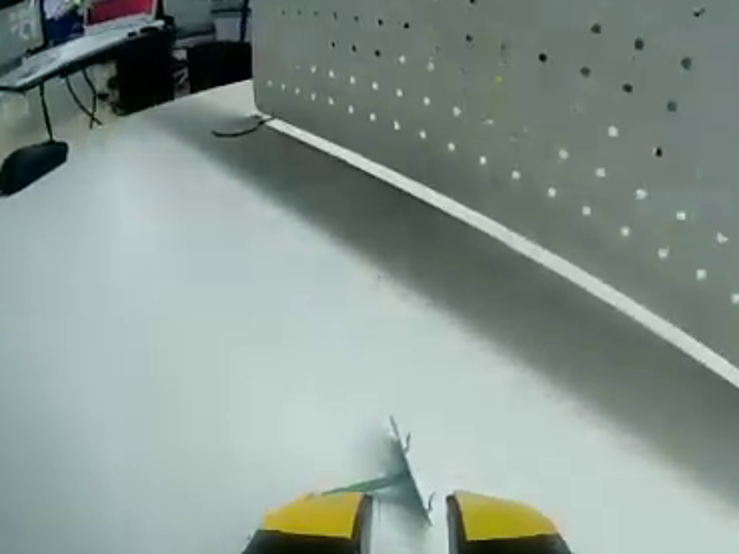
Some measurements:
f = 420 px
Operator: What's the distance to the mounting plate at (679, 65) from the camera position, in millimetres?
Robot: 143 millimetres or so.
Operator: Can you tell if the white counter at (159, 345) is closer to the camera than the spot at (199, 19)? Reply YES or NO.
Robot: YES
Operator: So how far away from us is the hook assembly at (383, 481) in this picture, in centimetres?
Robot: Its depth is about 14.8 centimetres.
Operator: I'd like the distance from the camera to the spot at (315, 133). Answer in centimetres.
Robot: About 37.9 centimetres.
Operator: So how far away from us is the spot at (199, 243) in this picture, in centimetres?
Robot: About 26.6 centimetres.
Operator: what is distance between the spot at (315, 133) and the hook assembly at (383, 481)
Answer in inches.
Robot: About 12.5 inches.
